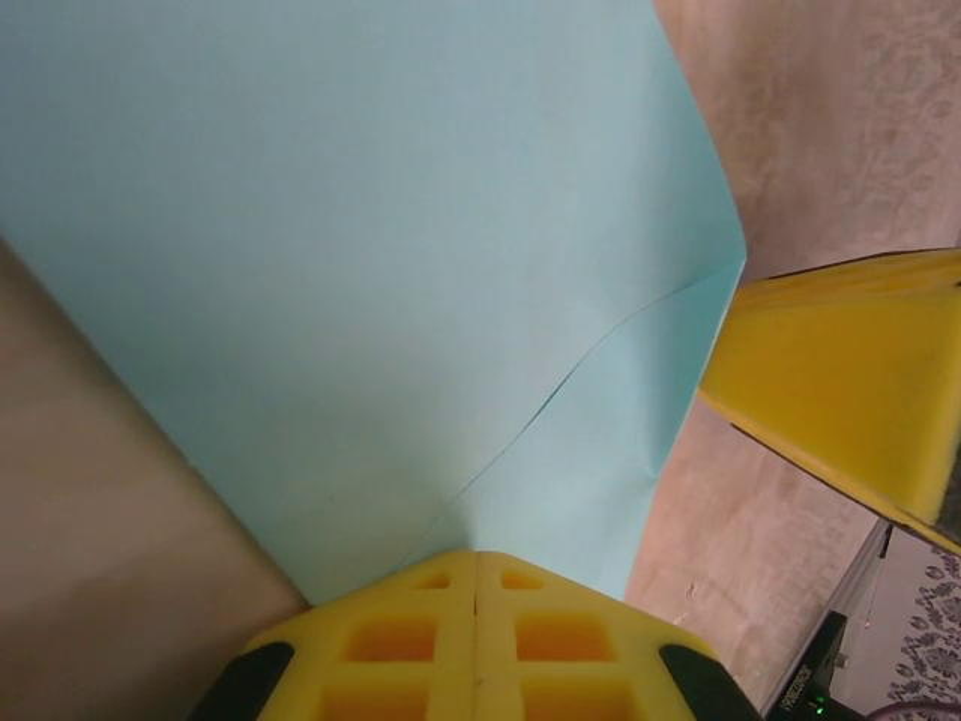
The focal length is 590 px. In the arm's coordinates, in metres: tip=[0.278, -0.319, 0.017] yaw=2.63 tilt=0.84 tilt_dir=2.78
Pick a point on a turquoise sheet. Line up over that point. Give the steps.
Turquoise sheet: pixel (406, 256)
Spot straight below the gripper: (457, 569)
Gap right in the picture: about -0.007 m
Gap up in the picture: about 0.052 m
Picture right, in the arm's axes = (cos(yaw), sin(yaw)) = (cos(2.63), sin(2.63)) = (-0.872, 0.490)
Picture up, in the arm's axes = (-sin(yaw), cos(yaw)) = (-0.490, -0.872)
Move = gap right * picture right + gap up * picture up = -0.007 * (-0.872, 0.490) + 0.052 * (-0.490, -0.872) = (-0.019, -0.049) m
Target = tip + move = (0.278, -0.319) + (-0.019, -0.049) = (0.259, -0.368) m
Length of the move = sqrt((-0.019)^2 + (-0.049)^2) = 0.053 m
Lined up before moving (within 0.02 m)? 0.053 >= 0.02, so no
